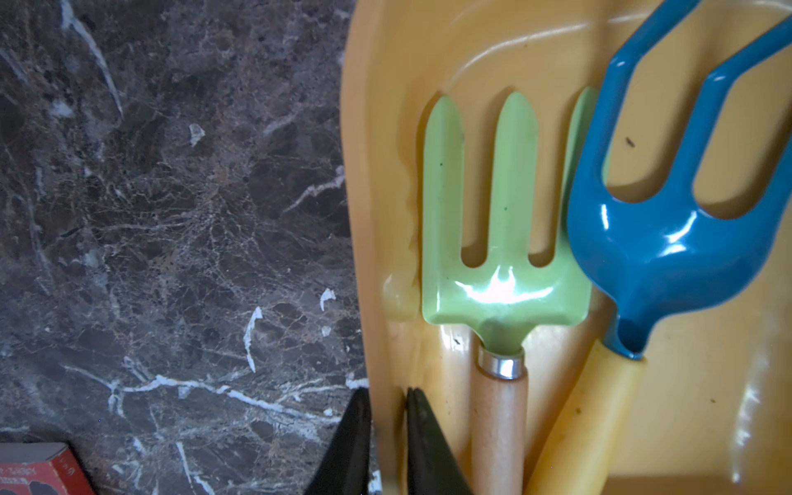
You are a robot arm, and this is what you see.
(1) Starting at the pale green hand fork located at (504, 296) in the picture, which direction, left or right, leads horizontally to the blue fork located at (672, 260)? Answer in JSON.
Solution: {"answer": "right"}
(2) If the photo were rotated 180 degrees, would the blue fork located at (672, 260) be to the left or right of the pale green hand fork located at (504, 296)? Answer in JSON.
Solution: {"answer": "left"}
